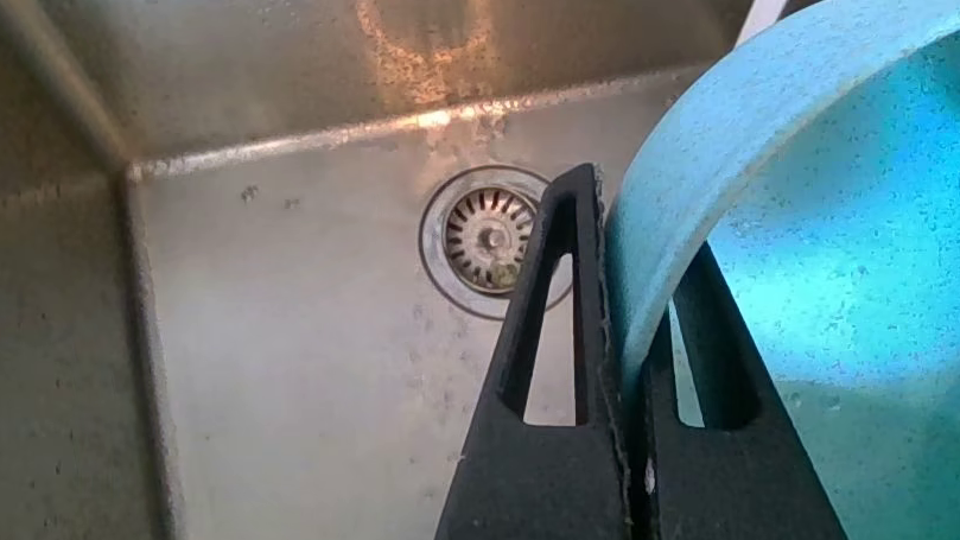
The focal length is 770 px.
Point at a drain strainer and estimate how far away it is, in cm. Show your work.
Position in the image: (483, 208)
Endpoints: (454, 302), (495, 167)
Span in pixels = √((495 - 454)² + (302 - 167)²) = 141 px
Actual span ≈ 9.5 cm
Depth = focal length × actual span / span in pixels = 770 × 9.5 / 141 = 51.9 cm
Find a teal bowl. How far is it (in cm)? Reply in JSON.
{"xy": [936, 368], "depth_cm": 16.9}
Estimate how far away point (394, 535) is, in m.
0.432
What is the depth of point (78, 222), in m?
0.382
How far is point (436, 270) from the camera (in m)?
0.496
